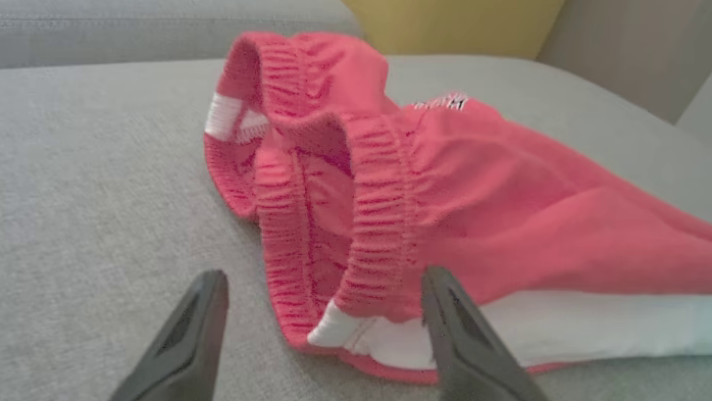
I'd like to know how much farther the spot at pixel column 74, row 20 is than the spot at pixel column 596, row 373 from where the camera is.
about 27.6 centimetres
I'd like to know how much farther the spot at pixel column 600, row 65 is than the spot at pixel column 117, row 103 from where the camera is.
about 56.8 centimetres
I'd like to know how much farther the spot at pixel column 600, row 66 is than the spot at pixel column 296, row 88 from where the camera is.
about 66.6 centimetres
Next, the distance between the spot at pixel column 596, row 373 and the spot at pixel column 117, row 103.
about 27.4 centimetres
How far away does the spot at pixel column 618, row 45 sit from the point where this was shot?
about 81.9 centimetres
